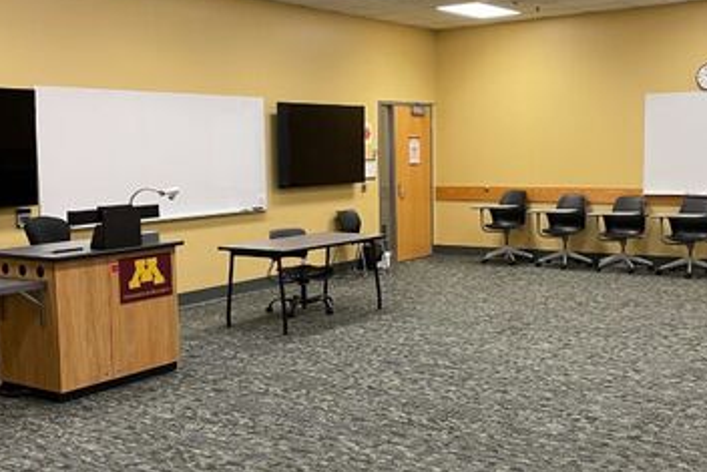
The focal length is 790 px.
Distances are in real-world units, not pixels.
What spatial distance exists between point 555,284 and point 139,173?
15.1 ft

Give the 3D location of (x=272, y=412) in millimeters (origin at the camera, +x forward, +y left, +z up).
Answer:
(4671, 469, -1016)

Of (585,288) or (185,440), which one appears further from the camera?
(585,288)

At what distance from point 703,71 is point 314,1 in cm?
467

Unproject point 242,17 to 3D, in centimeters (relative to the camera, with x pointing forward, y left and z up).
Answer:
(842, 120, 236)

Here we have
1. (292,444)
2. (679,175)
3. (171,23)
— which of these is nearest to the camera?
(292,444)

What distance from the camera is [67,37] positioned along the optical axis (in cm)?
683

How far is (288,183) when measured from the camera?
29.5ft

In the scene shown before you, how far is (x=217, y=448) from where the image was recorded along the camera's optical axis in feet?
13.6

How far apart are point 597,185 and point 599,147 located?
492mm

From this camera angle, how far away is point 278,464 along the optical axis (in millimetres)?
3907

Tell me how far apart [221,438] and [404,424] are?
99 cm

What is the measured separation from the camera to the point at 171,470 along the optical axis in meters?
3.87

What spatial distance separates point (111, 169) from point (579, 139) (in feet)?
19.8

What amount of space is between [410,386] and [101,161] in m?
3.72

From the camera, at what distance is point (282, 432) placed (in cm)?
434

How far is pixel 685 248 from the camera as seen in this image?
9.71 metres

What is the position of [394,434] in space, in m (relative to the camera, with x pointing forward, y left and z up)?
(4.27, -0.22, -1.04)

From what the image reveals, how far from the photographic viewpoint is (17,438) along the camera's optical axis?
171 inches

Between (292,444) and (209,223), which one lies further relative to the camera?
(209,223)

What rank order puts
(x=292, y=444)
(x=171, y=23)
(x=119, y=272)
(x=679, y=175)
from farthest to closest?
(x=679, y=175) → (x=171, y=23) → (x=119, y=272) → (x=292, y=444)

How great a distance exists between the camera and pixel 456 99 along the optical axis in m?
11.3

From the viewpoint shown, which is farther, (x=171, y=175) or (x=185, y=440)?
(x=171, y=175)
